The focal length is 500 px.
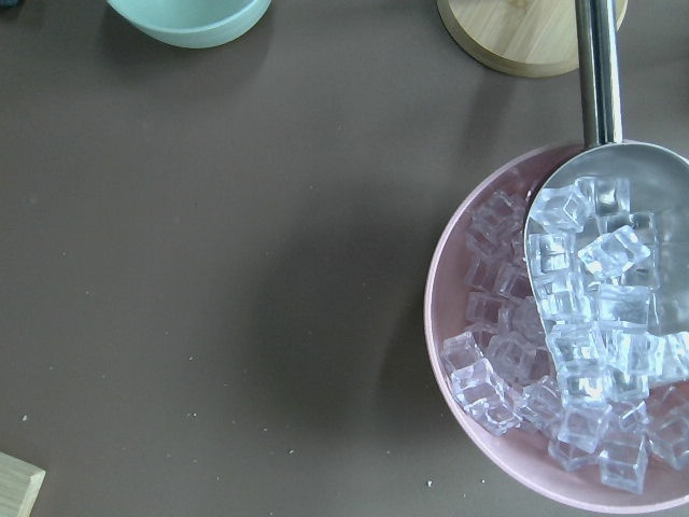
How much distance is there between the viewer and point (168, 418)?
0.352 m

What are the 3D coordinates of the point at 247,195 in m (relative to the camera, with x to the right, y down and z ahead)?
(-0.074, -0.046, 0.375)

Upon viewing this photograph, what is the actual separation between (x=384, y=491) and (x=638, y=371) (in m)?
0.182

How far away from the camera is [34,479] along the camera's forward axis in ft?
1.112

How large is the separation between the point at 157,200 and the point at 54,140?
0.096 m

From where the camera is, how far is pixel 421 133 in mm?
381

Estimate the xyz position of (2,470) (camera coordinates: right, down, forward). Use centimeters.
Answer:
(-23.4, 14.6, 33.8)

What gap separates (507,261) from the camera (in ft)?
1.052

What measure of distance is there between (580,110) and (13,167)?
43.7 centimetres

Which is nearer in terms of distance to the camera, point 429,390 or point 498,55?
point 429,390

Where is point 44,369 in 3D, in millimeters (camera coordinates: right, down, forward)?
(-217, 81, 358)

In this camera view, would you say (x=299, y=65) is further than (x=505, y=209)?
Yes

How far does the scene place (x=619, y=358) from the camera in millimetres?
267

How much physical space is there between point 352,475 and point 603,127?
0.880ft

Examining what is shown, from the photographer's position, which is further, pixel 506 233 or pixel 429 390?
pixel 429 390

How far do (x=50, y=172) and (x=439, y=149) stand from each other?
0.976 feet

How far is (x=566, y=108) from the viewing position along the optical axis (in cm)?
38.3

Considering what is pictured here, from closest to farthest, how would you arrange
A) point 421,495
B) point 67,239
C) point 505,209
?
point 505,209
point 421,495
point 67,239

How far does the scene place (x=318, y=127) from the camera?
0.382 m

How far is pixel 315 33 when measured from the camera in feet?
1.291

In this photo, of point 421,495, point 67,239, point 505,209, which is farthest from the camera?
point 67,239

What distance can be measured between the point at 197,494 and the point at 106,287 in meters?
0.162

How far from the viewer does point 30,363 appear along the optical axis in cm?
35.8
